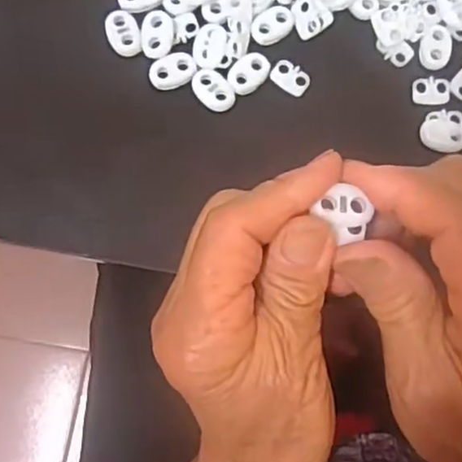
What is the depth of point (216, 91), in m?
0.29
